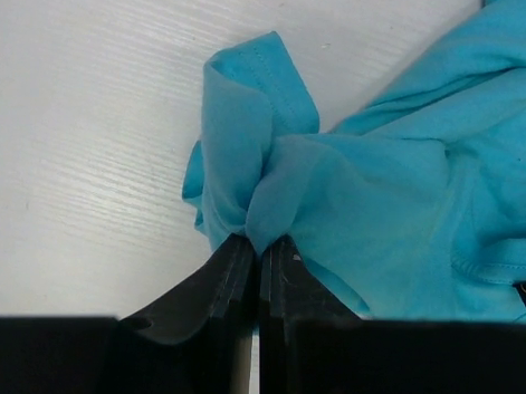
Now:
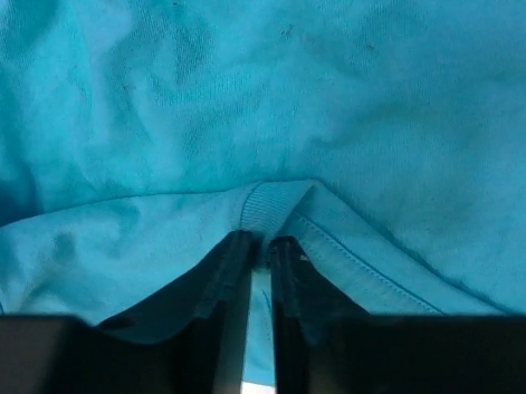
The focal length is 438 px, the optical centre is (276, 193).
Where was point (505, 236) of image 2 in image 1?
out of view
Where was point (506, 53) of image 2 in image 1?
out of view
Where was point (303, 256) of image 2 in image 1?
on the gripper
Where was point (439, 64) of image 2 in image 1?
out of view
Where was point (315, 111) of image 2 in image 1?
out of view
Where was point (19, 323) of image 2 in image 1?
on the gripper
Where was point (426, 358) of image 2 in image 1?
on the gripper
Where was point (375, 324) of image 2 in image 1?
on the gripper
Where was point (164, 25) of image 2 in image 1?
out of view
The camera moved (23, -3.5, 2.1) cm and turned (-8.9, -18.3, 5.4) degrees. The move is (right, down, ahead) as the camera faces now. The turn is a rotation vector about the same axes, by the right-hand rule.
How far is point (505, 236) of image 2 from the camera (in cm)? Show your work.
In image 1: out of view, so can't triangulate
Estimated depth ≈ 15.0 cm
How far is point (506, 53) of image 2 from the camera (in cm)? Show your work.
In image 1: out of view, so can't triangulate
Estimated depth ≈ 11.6 cm
